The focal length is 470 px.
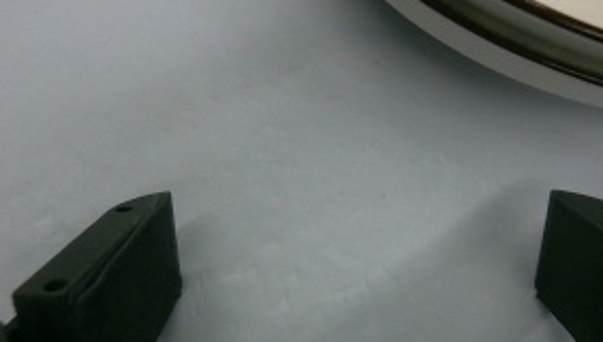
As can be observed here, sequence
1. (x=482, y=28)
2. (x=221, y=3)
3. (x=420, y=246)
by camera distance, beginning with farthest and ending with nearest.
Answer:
(x=221, y=3), (x=420, y=246), (x=482, y=28)

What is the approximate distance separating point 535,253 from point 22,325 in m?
0.098

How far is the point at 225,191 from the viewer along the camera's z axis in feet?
0.361

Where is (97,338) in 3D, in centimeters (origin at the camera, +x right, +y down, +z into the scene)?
(-2.7, 2.3, 6.3)

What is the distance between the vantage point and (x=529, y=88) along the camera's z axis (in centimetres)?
11.5

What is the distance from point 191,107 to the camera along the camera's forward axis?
0.117 m

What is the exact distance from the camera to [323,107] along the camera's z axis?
0.116 metres

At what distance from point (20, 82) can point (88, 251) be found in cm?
7.5

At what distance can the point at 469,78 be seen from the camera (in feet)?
0.384

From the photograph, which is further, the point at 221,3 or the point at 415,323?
the point at 221,3

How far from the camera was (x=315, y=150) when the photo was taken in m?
0.112

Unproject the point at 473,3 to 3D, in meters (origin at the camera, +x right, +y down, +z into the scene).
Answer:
(0.030, -0.029, 0.079)

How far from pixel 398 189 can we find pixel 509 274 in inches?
1.23

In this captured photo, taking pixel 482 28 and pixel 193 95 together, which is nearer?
pixel 482 28

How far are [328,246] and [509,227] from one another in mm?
42

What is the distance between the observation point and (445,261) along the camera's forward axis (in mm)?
102

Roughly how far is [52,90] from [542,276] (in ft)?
0.408

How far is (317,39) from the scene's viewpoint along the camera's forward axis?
122mm

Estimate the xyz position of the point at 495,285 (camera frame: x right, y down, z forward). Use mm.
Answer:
(43, 25, 100)

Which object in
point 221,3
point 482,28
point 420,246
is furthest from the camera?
point 221,3

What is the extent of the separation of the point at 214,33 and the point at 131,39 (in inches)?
0.86

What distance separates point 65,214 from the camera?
110 millimetres

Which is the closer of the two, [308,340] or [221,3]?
[308,340]
